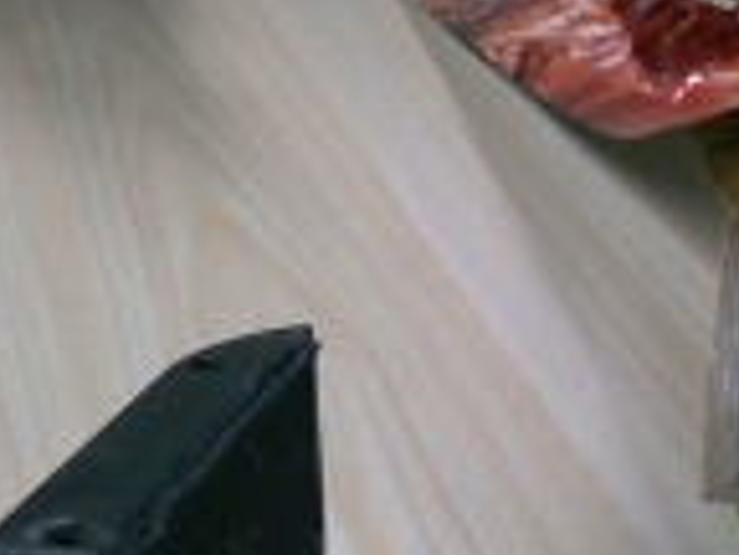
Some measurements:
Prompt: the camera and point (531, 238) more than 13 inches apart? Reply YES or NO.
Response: NO.

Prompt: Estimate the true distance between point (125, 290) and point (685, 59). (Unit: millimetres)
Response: 129

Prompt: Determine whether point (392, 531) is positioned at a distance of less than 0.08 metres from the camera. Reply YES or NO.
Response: NO.

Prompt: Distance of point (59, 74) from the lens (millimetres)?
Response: 311

